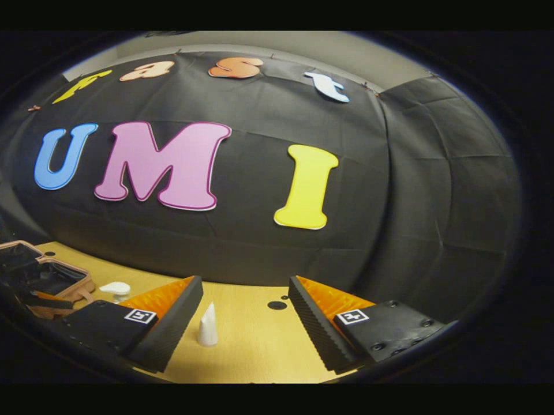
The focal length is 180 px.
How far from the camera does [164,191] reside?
0.373 metres

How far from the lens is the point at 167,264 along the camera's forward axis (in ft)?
1.377

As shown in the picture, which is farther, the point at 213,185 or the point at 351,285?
the point at 351,285

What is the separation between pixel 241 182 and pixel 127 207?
333 millimetres

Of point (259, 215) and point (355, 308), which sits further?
point (259, 215)

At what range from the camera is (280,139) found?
0.442 meters

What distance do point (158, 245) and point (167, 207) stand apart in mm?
136

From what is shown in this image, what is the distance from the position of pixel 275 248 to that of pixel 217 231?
175 millimetres

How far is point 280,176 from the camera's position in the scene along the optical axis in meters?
0.460

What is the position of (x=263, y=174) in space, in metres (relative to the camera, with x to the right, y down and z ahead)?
(-0.033, -0.096, 0.445)

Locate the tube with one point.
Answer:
[207, 326]

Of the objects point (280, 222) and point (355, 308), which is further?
point (280, 222)

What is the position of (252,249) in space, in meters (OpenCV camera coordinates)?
(-0.067, 0.134, 0.479)

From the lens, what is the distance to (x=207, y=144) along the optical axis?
386 millimetres

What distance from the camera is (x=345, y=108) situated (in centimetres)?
50.1

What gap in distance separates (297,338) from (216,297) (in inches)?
10.02

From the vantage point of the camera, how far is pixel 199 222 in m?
0.421

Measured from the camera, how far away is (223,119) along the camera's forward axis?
38.7 cm
